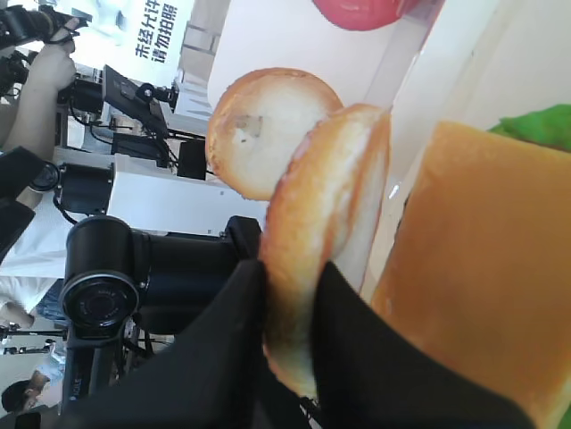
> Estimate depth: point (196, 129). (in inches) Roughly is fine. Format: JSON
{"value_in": 54}
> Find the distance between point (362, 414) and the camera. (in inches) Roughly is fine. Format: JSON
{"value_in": 2}
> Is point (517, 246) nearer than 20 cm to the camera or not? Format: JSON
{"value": true}
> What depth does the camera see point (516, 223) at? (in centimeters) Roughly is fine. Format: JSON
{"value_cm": 13}
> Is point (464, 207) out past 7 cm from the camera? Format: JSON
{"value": true}
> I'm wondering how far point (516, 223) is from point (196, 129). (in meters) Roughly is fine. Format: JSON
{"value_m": 1.30}
